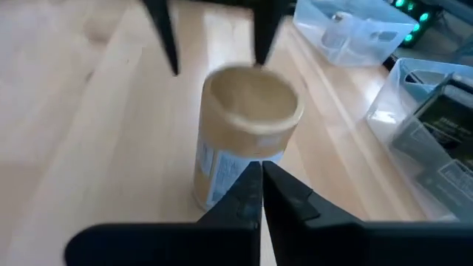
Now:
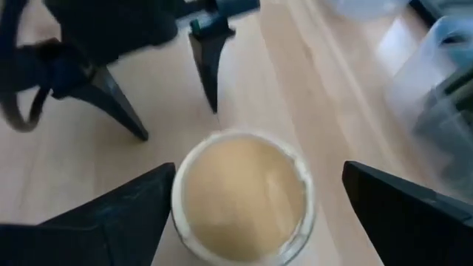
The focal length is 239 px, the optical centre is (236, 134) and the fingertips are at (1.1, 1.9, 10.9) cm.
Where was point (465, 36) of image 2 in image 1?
[423, 79]
